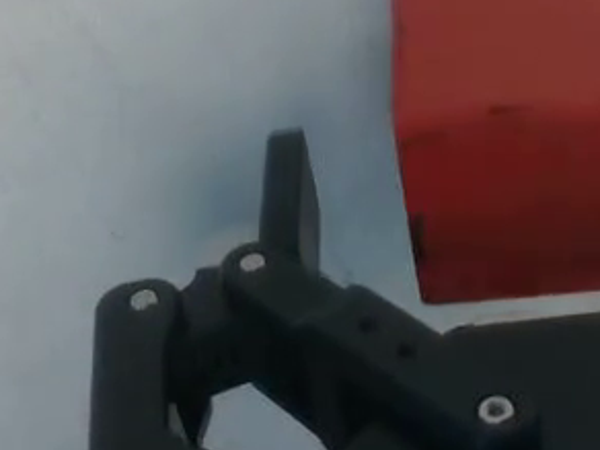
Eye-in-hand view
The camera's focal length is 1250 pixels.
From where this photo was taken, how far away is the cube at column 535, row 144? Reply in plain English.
The depth of the cube at column 535, row 144 is 208 mm.
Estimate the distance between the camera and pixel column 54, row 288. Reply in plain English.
By my estimate, pixel column 54, row 288 is 319 mm from the camera.
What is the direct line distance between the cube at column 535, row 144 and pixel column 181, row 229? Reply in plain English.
Measured in 3D, the distance from the cube at column 535, row 144 to pixel column 181, row 229 is 118 mm.
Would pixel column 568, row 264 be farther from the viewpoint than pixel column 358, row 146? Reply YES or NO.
NO
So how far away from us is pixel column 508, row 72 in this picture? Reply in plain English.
Pixel column 508, row 72 is at a depth of 211 mm.
